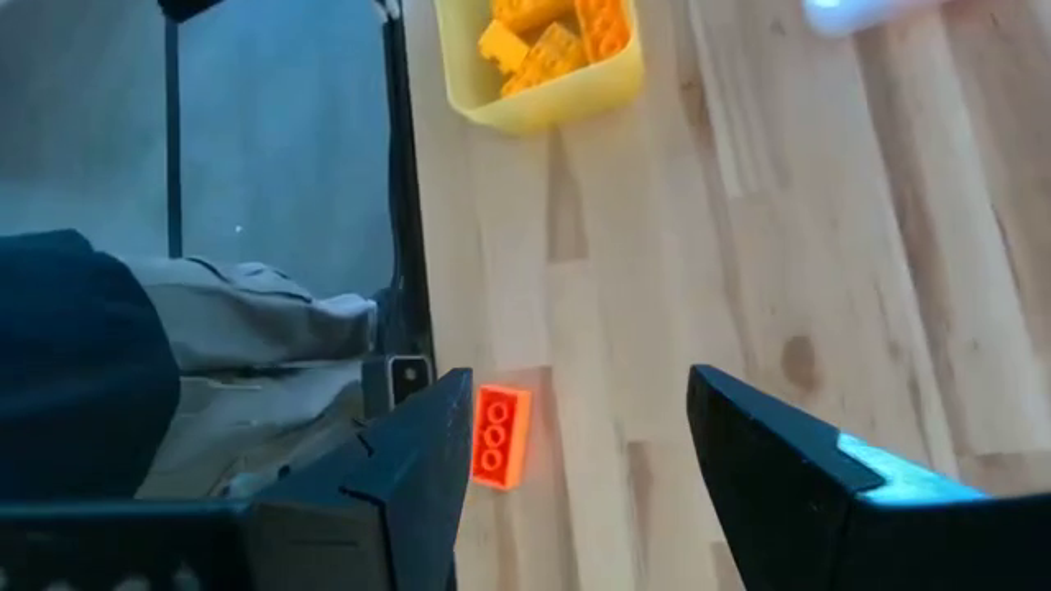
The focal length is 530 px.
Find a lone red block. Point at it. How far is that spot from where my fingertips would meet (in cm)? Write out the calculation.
Where the fingertips would meet: pixel (586, 388), depth ≈ 10.9 cm
Lone red block: pixel (498, 435), depth ≈ 36.6 cm
Forward = object depth − fingertip depth = 36.6 − 10.9 = 25.7 cm
Right of the fingertips ≈ -3.5 cm
Down from the fingertips ≈ 7.7 cm
Distance = √(forward² + right² + down²) = √(25.7² + (-3.5)² + 7.7²) = 27.1 cm
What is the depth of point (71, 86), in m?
2.159
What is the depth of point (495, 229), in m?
0.397
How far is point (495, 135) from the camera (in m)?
0.405
